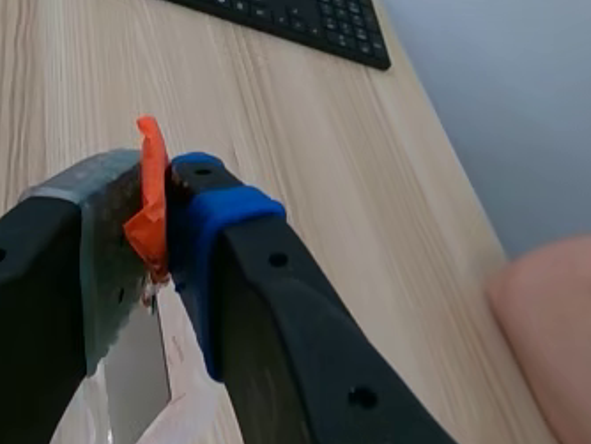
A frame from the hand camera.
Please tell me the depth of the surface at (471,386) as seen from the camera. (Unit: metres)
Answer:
0.494
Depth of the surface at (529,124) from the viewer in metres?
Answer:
0.809
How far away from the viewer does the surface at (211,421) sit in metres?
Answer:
0.368
